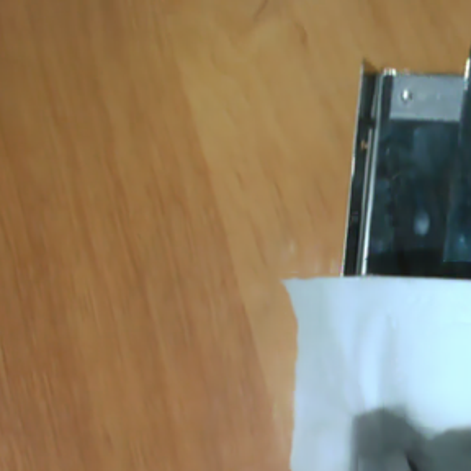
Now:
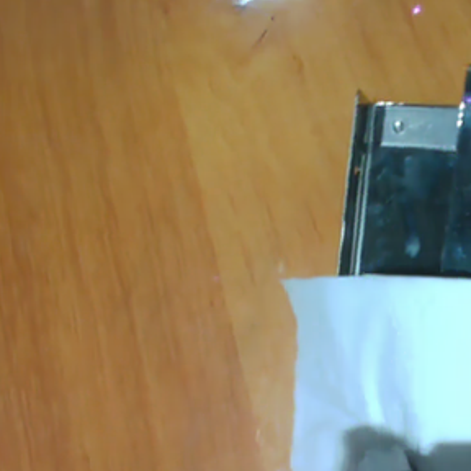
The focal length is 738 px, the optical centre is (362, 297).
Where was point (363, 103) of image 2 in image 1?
[370, 73]
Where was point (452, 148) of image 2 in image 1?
[459, 123]
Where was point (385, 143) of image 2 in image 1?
[393, 114]
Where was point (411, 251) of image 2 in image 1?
[420, 228]
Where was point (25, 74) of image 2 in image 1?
[27, 52]
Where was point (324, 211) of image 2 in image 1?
[333, 188]
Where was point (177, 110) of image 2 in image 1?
[180, 85]
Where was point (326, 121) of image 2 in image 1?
[332, 93]
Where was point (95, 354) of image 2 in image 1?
[111, 335]
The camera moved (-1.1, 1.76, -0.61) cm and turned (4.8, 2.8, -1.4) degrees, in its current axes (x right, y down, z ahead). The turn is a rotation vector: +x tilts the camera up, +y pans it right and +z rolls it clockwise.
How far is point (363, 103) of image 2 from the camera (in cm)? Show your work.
Match in image 1: (370, 73)
Lens distortion: small
Corrected for the turn = (370, 73) rotated by (-4.8, -2.8, 1.4) degrees = (339, 139)
Parallax in y = 139 - 103 = 36 px
Pixels from centre = 139 - 297 = -158 px
Depth = (focal length * move down - pixels from centre * move ahead) / parallax = (738 * 1.76 - (-158) * (-0.61)) / 36 = (1298.88 - 96.38) / 36 = 1202.5 / 36 = 33.4 cm
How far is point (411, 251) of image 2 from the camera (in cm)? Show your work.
Match in image 1: (420, 228)
Lens distortion: small
Corrected for the turn = (420, 228) rotated by (-4.8, -2.8, 1.4) degrees = (385, 291)
Parallax in y = 291 - 251 = 40 px
Pixels from centre = 291 - 297 = -6 px
Depth = (focal length * move down - pixels from centre * move ahead) / parallax = (738 * 1.76 - (-6) * (-0.61)) / 40 = (1298.88 - 3.66) / 40 = 1295.22 / 40 = 32.4 cm
